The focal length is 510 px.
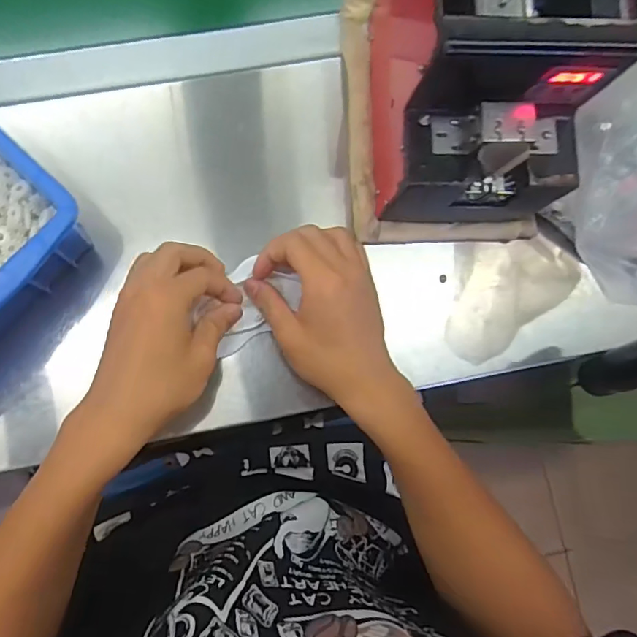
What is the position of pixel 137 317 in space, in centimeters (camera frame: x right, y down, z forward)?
(-11.5, -0.1, 30.9)

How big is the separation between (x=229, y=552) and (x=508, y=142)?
0.333 metres

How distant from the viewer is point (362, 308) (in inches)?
14.76

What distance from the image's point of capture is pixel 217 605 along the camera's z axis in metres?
0.297

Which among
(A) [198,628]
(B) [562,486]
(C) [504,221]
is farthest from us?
(B) [562,486]

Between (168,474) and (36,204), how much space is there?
11.49 inches

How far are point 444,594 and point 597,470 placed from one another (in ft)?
5.392

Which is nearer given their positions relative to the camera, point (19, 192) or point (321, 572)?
point (19, 192)

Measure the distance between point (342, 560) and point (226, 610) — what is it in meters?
0.155

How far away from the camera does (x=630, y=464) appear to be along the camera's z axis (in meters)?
1.705

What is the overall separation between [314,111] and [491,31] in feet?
1.247

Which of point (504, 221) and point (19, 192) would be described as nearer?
point (19, 192)

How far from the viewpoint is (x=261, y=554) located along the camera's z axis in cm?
36.5

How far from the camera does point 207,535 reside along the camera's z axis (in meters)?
0.444

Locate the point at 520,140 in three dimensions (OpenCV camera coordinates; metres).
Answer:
(0.131, -0.118, 0.356)

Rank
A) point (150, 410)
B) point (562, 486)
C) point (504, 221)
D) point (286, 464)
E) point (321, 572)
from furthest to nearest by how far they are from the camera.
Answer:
point (562, 486), point (286, 464), point (504, 221), point (321, 572), point (150, 410)

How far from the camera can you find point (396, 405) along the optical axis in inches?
15.20

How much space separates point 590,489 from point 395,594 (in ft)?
5.490

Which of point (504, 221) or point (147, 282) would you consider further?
point (504, 221)

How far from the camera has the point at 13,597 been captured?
28.7 cm

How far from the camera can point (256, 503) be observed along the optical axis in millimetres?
450

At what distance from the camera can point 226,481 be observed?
514mm

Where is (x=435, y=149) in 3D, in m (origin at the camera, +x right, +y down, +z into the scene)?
(0.078, -0.118, 0.365)
